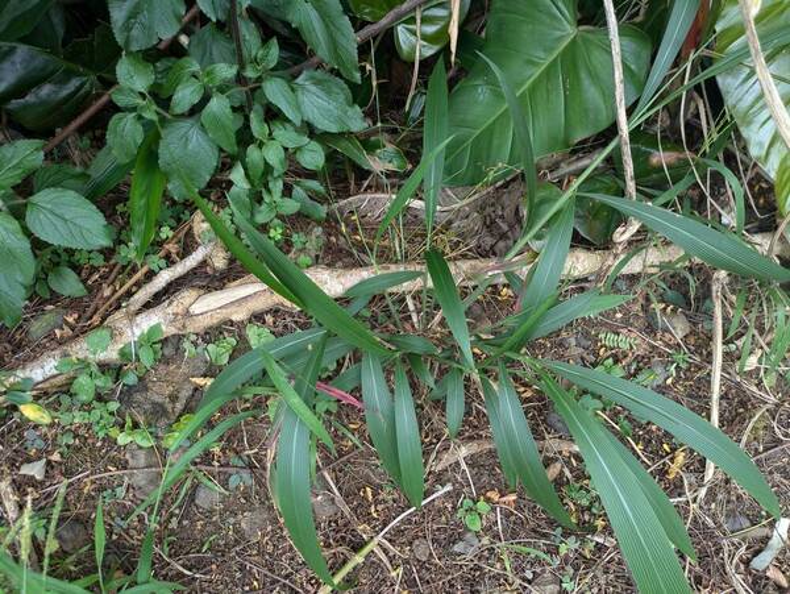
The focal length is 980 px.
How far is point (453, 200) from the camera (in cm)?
114.9
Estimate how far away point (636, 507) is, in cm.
85.5
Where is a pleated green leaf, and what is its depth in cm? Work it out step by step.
Pixel: (300, 476)
Edge pixels: (319, 344), (324, 581)
Size in pixels = √((324 - 319)² + (581 - 344)²) = 237 px
Real size ≈ 21.6 cm
Depth = focal length · real size / size in pixels = 980 · 21.6 / 237 = 89.3 cm
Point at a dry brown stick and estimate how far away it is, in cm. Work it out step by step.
Pixel: (105, 96)
Edge pixels: (45, 152), (199, 8)
Size in pixels = √((199 - 45)² + (152 - 8)²) = 211 px
Real size ≈ 22.9 cm
Depth = focal length · real size / size in pixels = 980 · 22.9 / 211 = 106.4 cm
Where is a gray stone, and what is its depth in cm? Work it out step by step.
Pixel: (163, 391)
Edge pixels: (132, 415), (206, 360)
Size in pixels = √((206 - 132)² + (415 - 360)²) = 92 px
Real size ≈ 9.9 cm
Depth = focal length · real size / size in pixels = 980 · 9.9 / 92 = 105.5 cm
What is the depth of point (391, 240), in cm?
112.6
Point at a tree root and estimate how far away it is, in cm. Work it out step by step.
Pixel: (332, 282)
Edge pixels: (16, 372), (769, 235)
Size in pixels = √((769 - 16)² + (372 - 235)²) = 765 px
Real size ≈ 82.8 cm
Depth = focal length · real size / size in pixels = 980 · 82.8 / 765 = 106.1 cm
